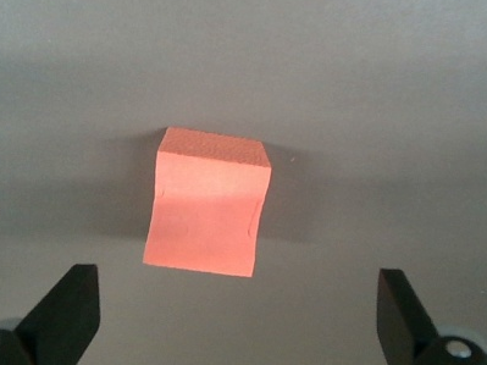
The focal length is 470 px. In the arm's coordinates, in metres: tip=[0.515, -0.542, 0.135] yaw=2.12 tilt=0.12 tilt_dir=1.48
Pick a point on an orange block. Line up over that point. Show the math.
Orange block: pixel (206, 203)
Going straight down, the gripper lands at: (234, 214)
Error right in the image ≈ -0.012 m
Error up in the image ≈ 0.006 m
Image right, in the arm's axes = (cos(yaw), sin(yaw)) = (cos(2.12), sin(2.12)) = (-0.522, 0.853)
Image up, in the arm's axes = (-sin(yaw), cos(yaw)) = (-0.853, -0.522)
Move = error right × image right + error up × image up = -0.012 × (-0.522, 0.853) + 0.006 × (-0.853, -0.522) = (0.001, -0.013) m
Target = tip + move = (0.515, -0.542) + (0.001, -0.013) = (0.516, -0.555) m
Distance to move = √(0.001² + (-0.013)²) = 0.013 m
Lined up already (within 0.02 m)? 0.013 < 0.02, so yes
